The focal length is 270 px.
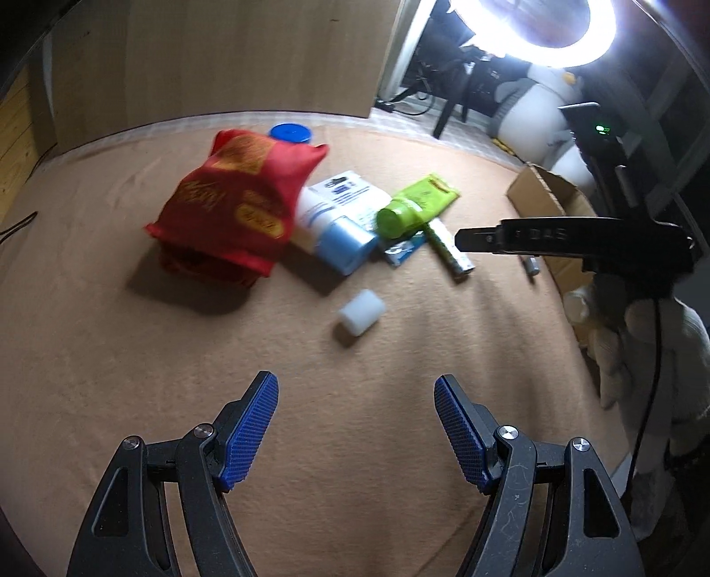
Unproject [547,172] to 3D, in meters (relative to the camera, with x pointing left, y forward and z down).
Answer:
(-0.295, 0.311, -0.202)

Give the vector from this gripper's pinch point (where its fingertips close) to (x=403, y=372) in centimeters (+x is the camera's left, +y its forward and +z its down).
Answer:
(-3.2, 5.3, 1.3)

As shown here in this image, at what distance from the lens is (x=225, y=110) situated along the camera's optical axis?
284mm

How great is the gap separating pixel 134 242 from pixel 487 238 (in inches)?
11.14

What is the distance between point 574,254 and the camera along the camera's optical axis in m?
0.11

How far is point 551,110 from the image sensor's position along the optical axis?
333mm

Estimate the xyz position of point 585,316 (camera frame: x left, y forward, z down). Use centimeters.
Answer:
(-15.9, 14.0, 0.9)

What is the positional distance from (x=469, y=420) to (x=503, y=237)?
0.359 feet

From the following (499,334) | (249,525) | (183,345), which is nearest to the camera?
(249,525)

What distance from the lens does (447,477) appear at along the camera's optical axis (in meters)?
0.15

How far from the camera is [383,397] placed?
0.17m

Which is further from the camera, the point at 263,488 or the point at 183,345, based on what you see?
the point at 183,345

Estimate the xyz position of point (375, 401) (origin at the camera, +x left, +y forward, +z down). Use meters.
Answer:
(-0.012, 0.170, 0.063)

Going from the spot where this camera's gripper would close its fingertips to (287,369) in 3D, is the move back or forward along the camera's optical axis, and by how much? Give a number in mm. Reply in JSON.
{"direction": "forward", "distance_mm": 35}

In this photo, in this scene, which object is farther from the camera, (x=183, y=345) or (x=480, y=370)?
(x=480, y=370)

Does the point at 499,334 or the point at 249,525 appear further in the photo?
the point at 499,334

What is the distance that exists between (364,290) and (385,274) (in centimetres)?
3.2

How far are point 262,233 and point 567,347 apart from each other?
1.056 feet

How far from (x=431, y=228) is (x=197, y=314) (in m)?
0.21

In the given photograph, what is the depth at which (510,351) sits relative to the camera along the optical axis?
0.707 feet

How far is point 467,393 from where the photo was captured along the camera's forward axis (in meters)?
0.19

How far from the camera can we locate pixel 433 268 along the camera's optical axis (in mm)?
234

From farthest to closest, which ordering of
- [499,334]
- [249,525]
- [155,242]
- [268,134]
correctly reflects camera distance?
[268,134]
[499,334]
[155,242]
[249,525]

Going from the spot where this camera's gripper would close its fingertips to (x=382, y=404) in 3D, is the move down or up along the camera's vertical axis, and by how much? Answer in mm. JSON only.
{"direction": "down", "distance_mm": 31}

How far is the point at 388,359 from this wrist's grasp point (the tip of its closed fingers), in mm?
59

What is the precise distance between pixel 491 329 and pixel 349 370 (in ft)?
0.43

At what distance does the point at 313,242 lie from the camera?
189 mm
